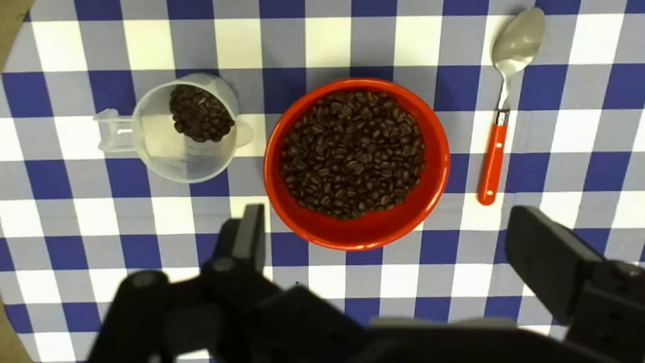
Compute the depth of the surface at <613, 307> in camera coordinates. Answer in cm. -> 10.1 centimetres.
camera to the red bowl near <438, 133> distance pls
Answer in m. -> I'd estimate 0.383 metres.
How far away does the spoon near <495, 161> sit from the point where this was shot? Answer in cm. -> The camera is 44.9 centimetres from the spoon near <495, 161>.
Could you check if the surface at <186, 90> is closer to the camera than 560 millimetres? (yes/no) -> Yes
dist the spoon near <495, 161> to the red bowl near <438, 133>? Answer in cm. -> 10.0 centimetres
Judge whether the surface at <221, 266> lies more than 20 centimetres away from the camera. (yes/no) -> No
